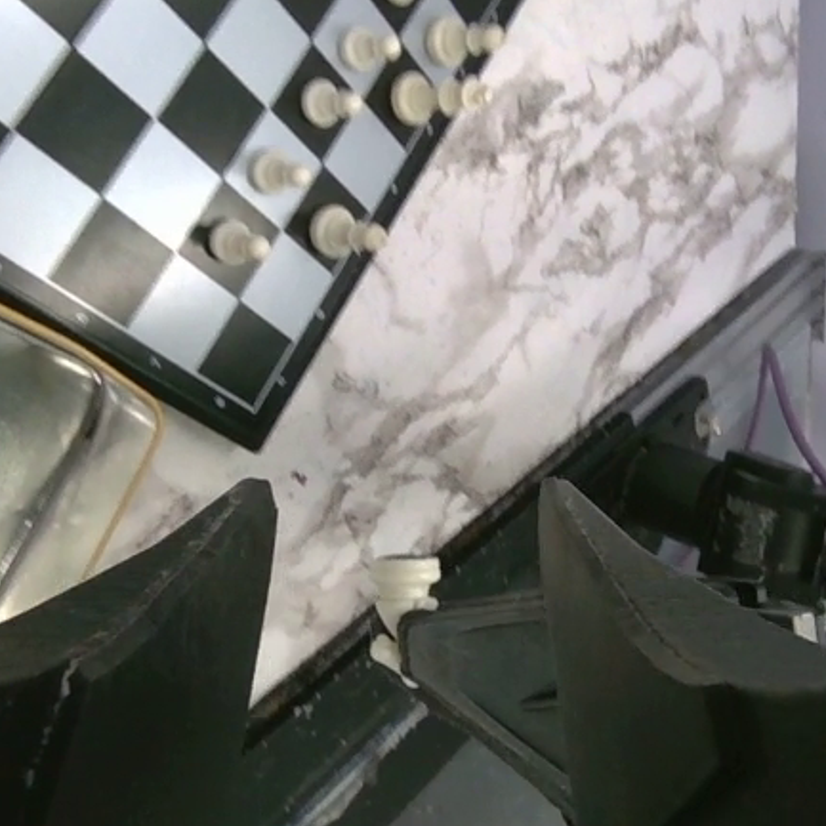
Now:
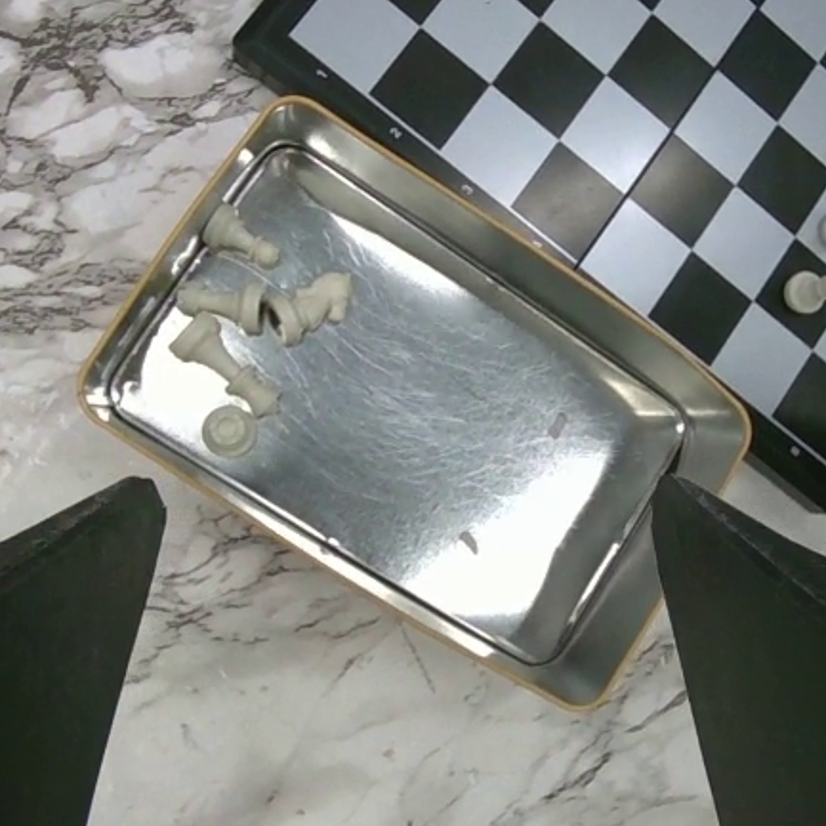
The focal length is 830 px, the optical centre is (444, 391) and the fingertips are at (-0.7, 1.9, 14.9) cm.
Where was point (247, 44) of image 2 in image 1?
out of view
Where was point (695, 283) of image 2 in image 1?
[107, 235]
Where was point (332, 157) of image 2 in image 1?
out of view
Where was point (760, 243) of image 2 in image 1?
[182, 189]
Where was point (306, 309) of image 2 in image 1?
out of view
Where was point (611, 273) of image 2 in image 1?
out of view
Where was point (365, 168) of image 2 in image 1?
out of view
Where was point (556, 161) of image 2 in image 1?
out of view
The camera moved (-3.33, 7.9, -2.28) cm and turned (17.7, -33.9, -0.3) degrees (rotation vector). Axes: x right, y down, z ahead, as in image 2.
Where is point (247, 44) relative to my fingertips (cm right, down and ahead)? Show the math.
In image 1: out of view, so can't triangulate
Depth ≈ 27.8 cm
Right of the camera = (x - centre x) · depth / focal length = (247 - 444) · 27.8 / 830 = -6.6 cm
Down from the camera = (y - centre y) · depth / focal length = (44 - 391) · 27.8 / 830 = -11.6 cm
From the fingertips = (right, down, depth) - fingertips = (-6.6, -11.6, 27.8) - (-0.7, 1.9, 14.9) = (-5.9, -13.5, 12.9) cm
Would the fingertips close on that exact spot? no
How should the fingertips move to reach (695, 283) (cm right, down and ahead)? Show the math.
In image 1: (107, 235)
Lens distortion: small
Without the rotation = (107, 235) rotated by (-17.7, 33.9, 0.3) degrees = (622, 502)
Parallax in y = 502 - 283 = 219 px
Pixels from centre = 502 - 391 = 111 px
Depth = (focal length · move down - pixels from centre · move ahead) / parallax = (830 · 7.9 - 111 · (-2.28)) / 219 = (6557 - (-253.08)) / 219 = 6810.08 / 219 = 31.1 cm
Right of the camera = (x - centre x) · depth / focal length = (695 - 444) · 31.1 / 830 = 9.4 cm
Down from the camera = (y - centre y) · depth / focal length = (283 - 391) · 31.1 / 830 = -4.0 cm
From the fingertips = (right, down, depth) - fingertips = (9.4, -4.0, 31.1) - (-0.7, 1.9, 14.9) = (10.1, -5.9, 16.2) cm
Would the fingertips close on that exact spot? no
